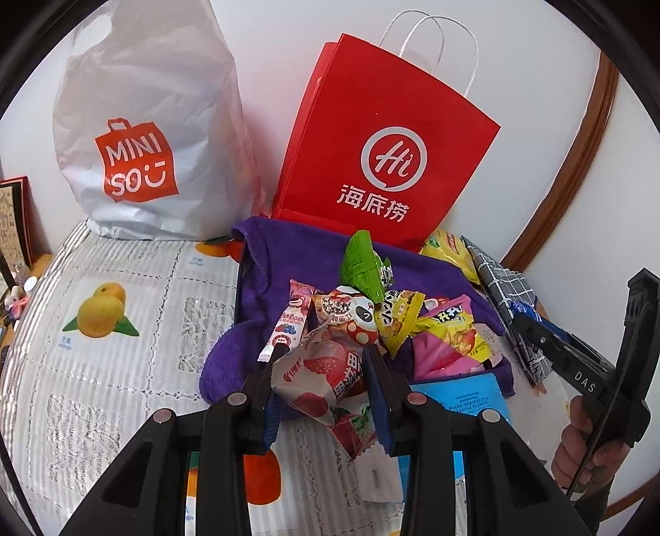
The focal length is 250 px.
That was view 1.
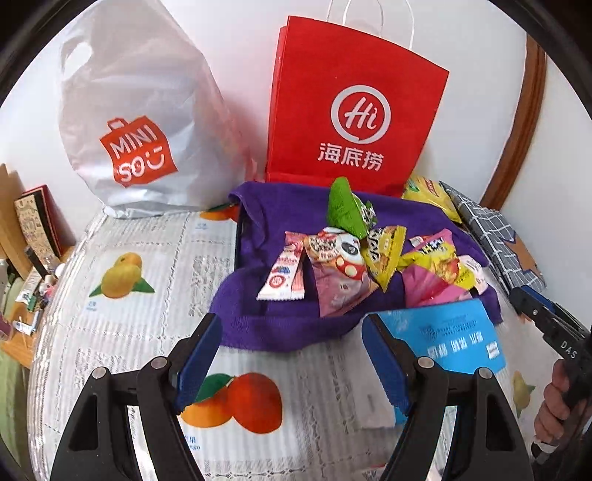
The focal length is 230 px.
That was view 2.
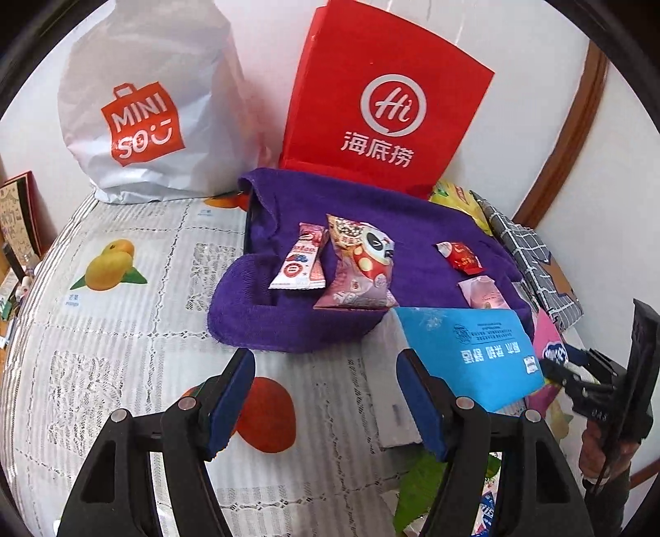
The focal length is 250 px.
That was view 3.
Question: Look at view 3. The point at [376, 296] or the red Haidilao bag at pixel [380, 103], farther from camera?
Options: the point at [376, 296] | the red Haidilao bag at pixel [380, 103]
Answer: the red Haidilao bag at pixel [380, 103]

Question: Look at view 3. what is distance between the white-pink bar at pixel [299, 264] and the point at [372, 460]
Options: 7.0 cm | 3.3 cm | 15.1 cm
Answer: 15.1 cm

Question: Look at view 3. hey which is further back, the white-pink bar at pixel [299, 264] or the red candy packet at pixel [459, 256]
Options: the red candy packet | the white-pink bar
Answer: the red candy packet

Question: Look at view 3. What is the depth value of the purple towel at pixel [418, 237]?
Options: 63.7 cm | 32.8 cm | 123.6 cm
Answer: 32.8 cm

